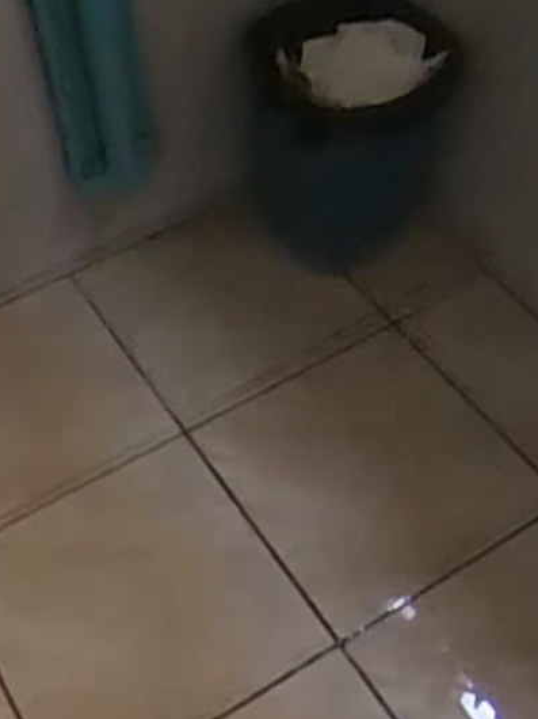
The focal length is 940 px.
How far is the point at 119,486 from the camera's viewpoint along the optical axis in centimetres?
106.1

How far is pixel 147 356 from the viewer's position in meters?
1.27

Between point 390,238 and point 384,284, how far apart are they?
5.8 centimetres

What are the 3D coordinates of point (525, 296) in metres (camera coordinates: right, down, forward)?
(0.309, -0.075, 1.170)

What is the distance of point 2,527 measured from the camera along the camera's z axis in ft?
3.33

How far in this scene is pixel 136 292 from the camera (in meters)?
1.23

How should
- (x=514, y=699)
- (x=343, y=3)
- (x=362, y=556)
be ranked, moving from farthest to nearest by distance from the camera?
(x=343, y=3), (x=362, y=556), (x=514, y=699)

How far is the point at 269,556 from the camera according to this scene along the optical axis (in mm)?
1001

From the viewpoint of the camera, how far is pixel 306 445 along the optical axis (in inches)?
43.21

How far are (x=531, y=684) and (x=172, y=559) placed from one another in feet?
1.24

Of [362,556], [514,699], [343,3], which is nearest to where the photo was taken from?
[514,699]

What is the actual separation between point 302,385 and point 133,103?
39.5 cm

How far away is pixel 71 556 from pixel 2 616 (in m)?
0.09

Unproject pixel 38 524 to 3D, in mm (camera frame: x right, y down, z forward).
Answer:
(-255, 182, 1024)

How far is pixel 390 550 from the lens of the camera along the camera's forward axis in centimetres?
100.7

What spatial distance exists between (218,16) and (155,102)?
13.2 cm

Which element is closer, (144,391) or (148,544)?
(148,544)

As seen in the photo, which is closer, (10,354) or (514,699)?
(514,699)

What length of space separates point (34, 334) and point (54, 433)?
0.14 m

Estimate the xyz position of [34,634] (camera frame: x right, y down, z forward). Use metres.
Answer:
(-0.240, 0.281, 0.942)

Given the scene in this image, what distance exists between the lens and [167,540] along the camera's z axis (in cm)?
101.1

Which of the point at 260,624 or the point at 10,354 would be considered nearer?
the point at 260,624

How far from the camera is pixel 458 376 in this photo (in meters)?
1.19
